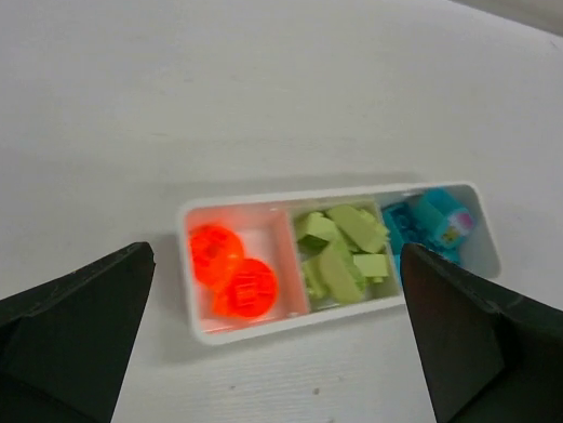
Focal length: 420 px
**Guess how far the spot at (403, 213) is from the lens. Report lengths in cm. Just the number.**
40.2

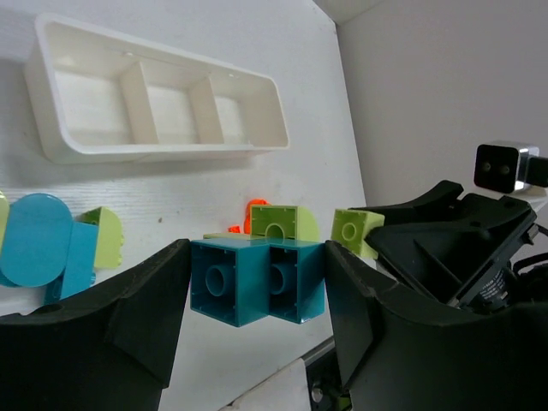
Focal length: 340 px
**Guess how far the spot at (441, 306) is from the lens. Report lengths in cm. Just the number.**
7.8

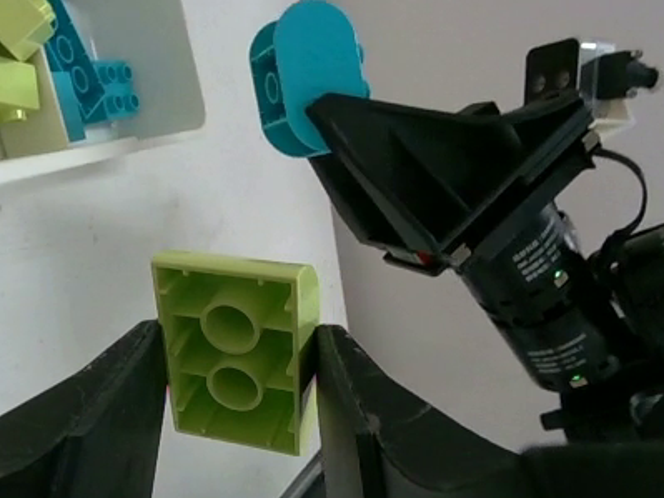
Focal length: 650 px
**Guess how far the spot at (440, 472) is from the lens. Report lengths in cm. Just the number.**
6.7

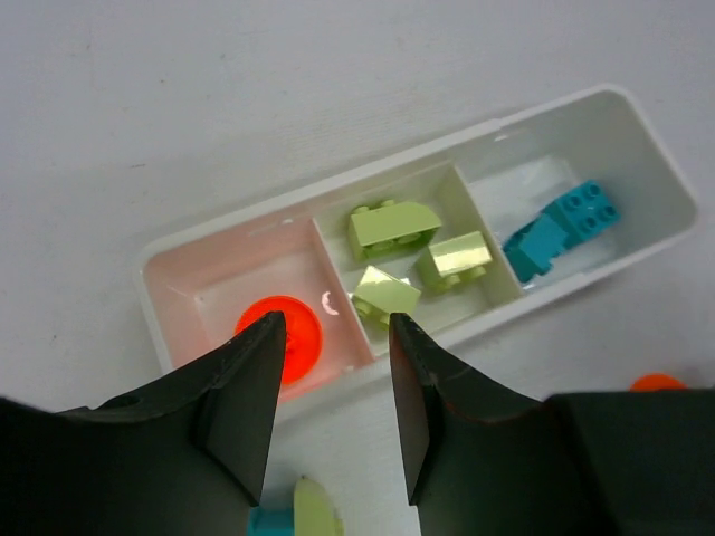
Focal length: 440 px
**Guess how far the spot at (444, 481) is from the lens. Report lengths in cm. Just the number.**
7.0

